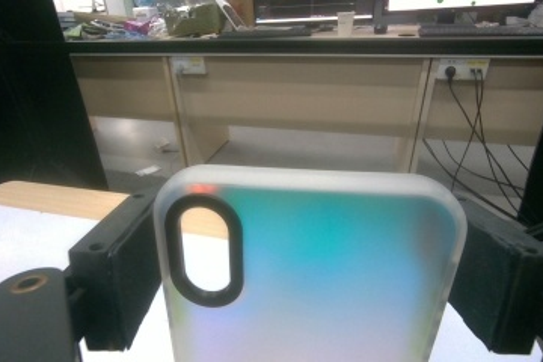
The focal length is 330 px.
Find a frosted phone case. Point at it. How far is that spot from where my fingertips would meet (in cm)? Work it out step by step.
Where the fingertips would meet: pixel (290, 200), depth ≈ 11.2 cm
Frosted phone case: pixel (306, 278), depth ≈ 8.0 cm
Ahead = object depth - fingertip depth = 8.0 - 11.2 = -3.2 cm
Right of the fingertips ≈ 0.2 cm
Down from the fingertips ≈ 1.7 cm
Total distance = sqrt(ahead^2 + right^2 + down^2) = sqrt((-3.2)^2 + 0.2^2 + 1.7^2) = 3.6 cm
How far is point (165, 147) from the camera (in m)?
2.337
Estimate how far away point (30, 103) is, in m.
1.342
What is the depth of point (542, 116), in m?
1.299
